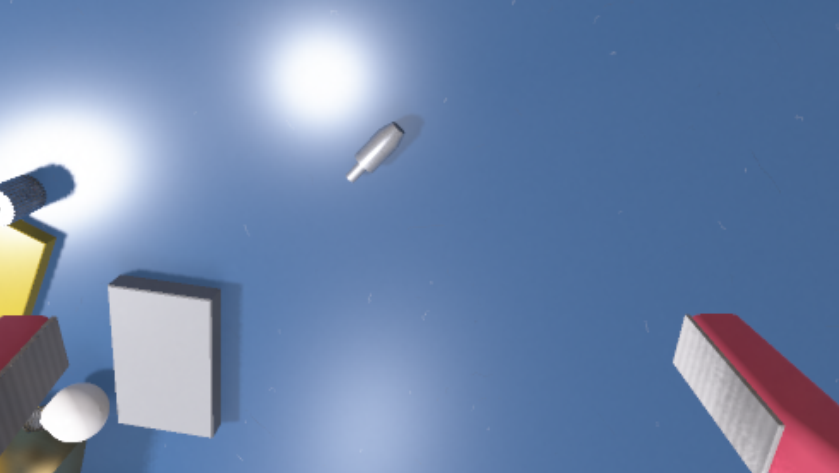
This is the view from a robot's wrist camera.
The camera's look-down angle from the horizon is 67°.
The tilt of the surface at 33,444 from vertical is 0°.
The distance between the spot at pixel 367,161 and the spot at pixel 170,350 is 0.15 m.
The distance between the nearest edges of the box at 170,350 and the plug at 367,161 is 0.10 m.
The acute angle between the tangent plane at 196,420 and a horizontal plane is 0°.
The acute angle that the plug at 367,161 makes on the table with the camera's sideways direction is 46°.
